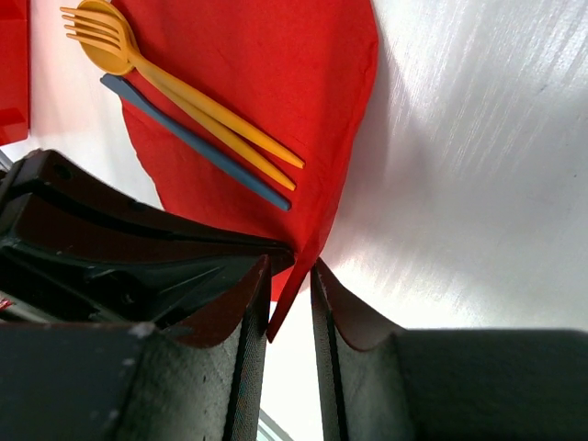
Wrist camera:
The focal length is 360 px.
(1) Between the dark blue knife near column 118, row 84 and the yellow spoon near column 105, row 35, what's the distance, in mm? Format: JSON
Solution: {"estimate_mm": 33}
